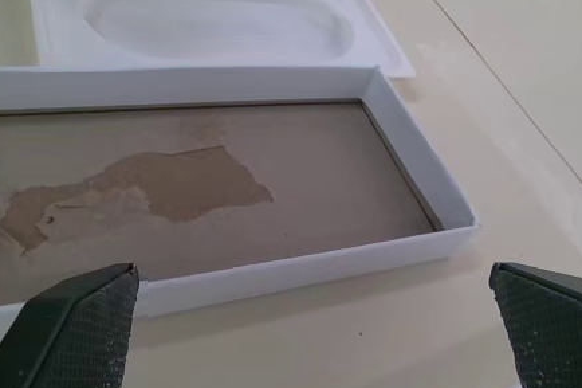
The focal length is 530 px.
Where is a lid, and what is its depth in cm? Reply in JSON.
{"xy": [110, 7], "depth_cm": 24.9}
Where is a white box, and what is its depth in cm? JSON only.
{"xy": [18, 87], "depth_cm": 18.8}
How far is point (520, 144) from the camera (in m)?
0.28
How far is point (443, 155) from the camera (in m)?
0.26
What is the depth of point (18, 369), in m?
0.06
